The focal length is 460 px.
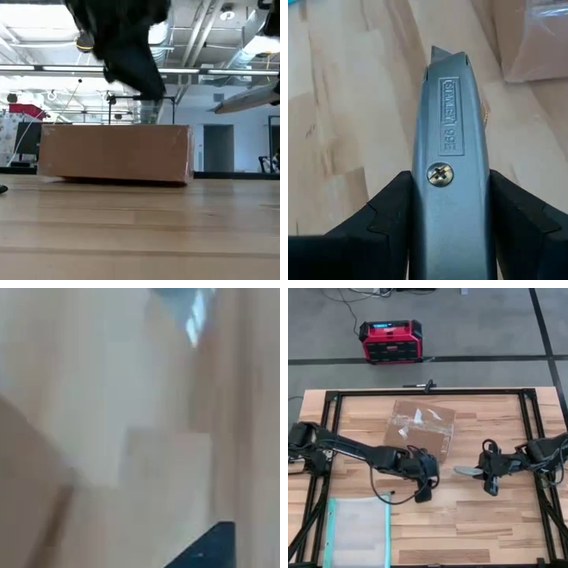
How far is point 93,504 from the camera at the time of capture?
23.2cm

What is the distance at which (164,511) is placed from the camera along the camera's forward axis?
224 mm

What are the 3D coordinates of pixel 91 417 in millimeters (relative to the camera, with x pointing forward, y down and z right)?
(249, -5, -23)

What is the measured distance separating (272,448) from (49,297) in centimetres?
15.2

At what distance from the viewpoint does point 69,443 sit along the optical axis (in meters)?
0.247

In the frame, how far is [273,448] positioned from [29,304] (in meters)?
0.159

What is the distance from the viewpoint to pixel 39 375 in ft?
0.865

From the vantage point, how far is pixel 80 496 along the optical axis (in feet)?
0.769

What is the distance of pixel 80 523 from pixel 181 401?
3.11 inches

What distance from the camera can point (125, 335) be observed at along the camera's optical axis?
264 mm

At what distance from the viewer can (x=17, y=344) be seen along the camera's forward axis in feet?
0.898

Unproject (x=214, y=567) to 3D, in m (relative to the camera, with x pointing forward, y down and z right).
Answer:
(0.076, 0.024, 0.012)

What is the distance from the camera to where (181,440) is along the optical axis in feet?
0.773

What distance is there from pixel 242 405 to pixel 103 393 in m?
0.073

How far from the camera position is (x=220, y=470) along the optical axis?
0.740 feet

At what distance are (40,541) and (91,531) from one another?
23 millimetres

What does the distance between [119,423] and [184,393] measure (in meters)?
0.036

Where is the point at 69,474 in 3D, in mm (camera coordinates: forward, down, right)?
(239, 24, -33)
